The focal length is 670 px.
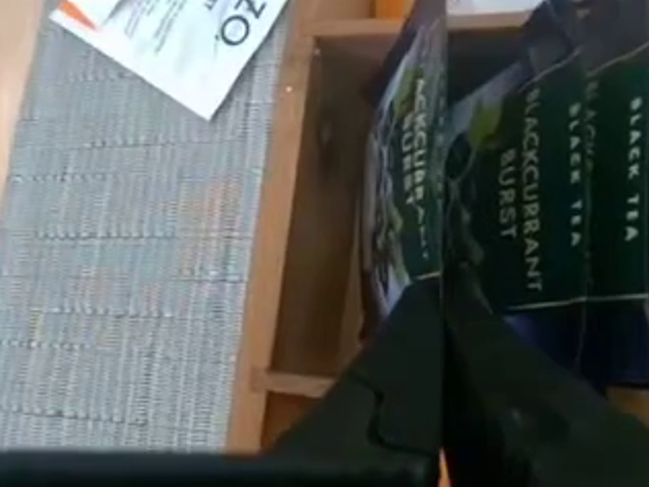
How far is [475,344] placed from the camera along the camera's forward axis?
0.279ft

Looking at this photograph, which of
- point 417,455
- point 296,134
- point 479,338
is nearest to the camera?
point 417,455

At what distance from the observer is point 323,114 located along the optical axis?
15.0 cm

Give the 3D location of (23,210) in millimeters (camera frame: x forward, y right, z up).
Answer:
(233, -101, 11)

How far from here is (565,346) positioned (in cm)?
10.2

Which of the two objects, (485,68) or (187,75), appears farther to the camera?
(187,75)

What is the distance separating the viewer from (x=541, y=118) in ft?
0.359

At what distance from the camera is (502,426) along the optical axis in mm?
69

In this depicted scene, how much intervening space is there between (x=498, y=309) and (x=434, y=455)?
5.4 cm

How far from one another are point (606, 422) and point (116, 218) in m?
0.181

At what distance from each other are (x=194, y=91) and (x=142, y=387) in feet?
0.301

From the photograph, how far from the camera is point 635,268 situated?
0.319 feet

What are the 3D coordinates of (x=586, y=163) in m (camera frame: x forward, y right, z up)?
(0.102, 0.041, 0.013)

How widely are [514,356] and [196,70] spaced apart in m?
0.163

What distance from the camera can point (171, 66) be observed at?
217mm

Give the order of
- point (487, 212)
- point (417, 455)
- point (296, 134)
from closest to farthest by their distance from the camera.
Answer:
point (417, 455) → point (487, 212) → point (296, 134)

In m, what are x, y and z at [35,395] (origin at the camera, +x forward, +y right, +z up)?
(0.214, -0.088, -0.047)

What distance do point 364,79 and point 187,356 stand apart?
9.6 cm

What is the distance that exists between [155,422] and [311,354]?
7.4 cm

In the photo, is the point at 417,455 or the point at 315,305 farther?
the point at 315,305

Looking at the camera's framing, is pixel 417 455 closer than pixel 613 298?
Yes

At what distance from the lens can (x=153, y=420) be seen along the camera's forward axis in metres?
0.197

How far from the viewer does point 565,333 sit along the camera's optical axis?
4.03 inches
